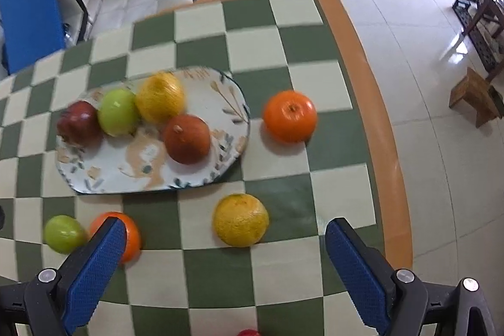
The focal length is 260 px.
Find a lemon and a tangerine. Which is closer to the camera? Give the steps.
Lemon: at (239, 216), depth: about 24.7 cm
Tangerine: at (289, 116), depth: about 27.4 cm
Depths: 24.7 < 27.4
Closer to the camera: lemon
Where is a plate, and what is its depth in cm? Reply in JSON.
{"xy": [125, 164], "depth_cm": 32.4}
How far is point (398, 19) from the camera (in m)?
1.158
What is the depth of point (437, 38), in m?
1.091
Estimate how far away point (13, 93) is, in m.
0.422
